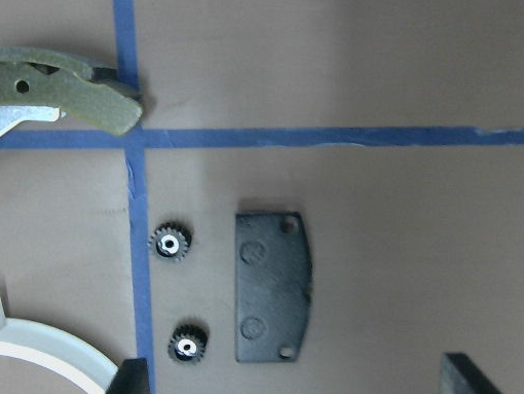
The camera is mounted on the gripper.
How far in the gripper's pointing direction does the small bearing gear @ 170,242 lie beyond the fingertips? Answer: 10.1 centimeters
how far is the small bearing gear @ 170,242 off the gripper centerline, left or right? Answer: 5.8 centimeters to the left
